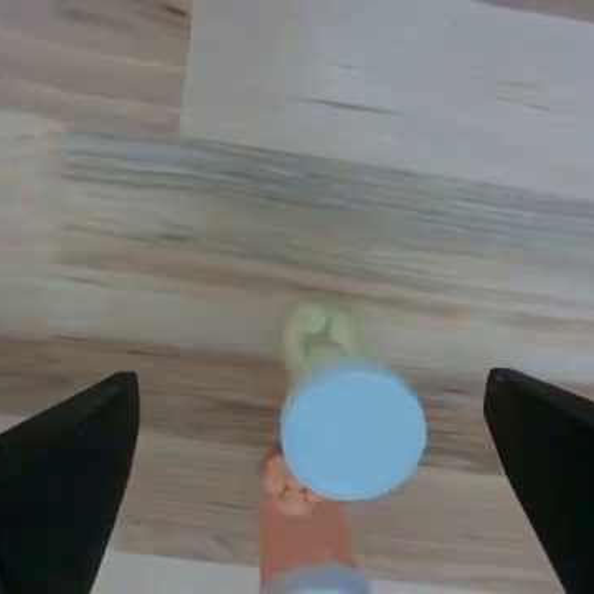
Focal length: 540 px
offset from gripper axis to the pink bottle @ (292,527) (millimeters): left by 3, down by 46
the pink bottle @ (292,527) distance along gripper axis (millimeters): 13
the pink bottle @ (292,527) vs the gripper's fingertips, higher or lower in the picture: lower
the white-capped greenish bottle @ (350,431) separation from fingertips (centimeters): 1.4
